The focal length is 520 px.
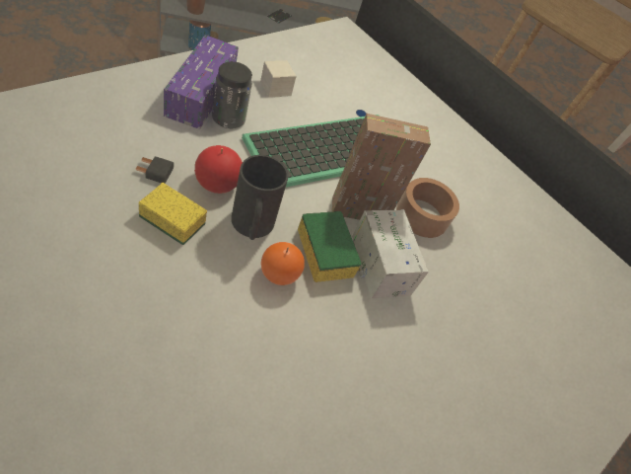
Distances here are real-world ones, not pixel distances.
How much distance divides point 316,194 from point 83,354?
45.0cm

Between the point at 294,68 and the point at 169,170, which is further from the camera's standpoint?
the point at 294,68

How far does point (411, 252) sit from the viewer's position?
2.575ft

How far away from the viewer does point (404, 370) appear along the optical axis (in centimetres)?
74.1

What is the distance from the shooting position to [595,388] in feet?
2.633

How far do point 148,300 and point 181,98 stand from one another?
0.370 meters

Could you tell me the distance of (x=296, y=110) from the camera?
103.1cm

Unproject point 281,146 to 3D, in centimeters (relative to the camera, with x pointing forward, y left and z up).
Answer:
(93.3, 6.1, 16.2)

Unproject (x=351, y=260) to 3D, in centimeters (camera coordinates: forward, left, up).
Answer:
(78.7, -5.5, -3.5)

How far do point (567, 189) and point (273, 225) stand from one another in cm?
65.4

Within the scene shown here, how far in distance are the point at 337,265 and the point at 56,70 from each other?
1.587m

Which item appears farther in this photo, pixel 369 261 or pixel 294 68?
pixel 294 68

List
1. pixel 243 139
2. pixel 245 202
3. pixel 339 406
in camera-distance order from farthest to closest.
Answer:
pixel 243 139
pixel 245 202
pixel 339 406

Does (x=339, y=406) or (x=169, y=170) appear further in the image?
(x=169, y=170)

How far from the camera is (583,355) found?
0.835 meters

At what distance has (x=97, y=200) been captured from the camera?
787 millimetres

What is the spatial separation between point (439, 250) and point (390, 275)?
0.182m

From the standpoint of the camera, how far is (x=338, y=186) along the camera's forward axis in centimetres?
87.1

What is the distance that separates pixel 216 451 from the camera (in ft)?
2.019

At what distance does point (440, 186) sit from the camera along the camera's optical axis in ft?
3.036

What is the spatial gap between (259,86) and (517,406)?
74.4 centimetres

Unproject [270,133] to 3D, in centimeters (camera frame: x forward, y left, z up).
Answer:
(94.6, 8.2, 18.8)

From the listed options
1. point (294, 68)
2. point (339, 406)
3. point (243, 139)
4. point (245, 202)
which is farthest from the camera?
point (294, 68)
